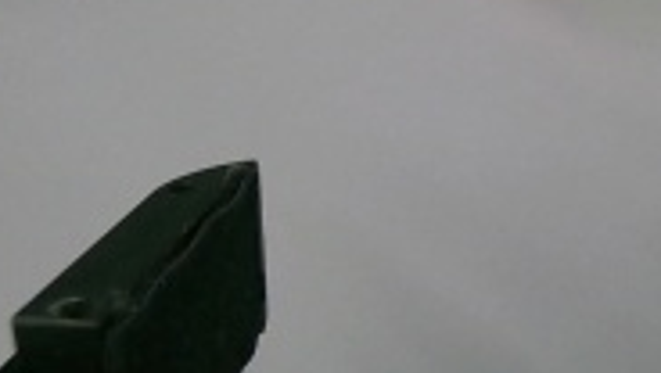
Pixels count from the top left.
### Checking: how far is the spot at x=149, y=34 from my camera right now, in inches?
11.5 inches

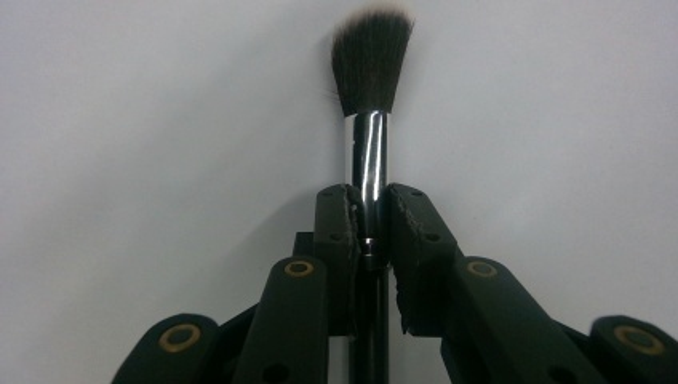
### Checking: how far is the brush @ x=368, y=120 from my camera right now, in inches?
3.6 inches

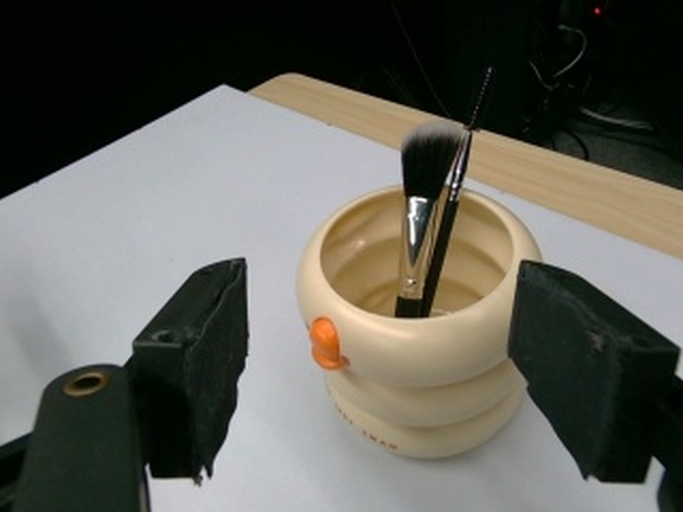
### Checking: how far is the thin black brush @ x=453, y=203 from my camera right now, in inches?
8.1 inches

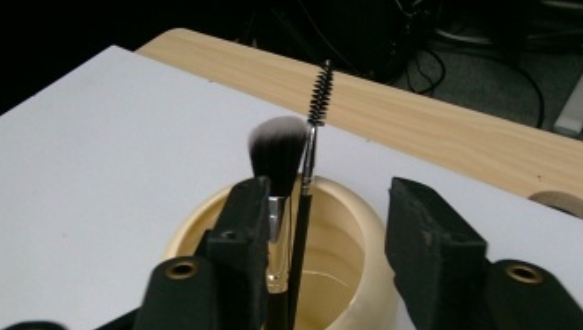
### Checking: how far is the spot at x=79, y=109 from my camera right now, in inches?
17.2 inches

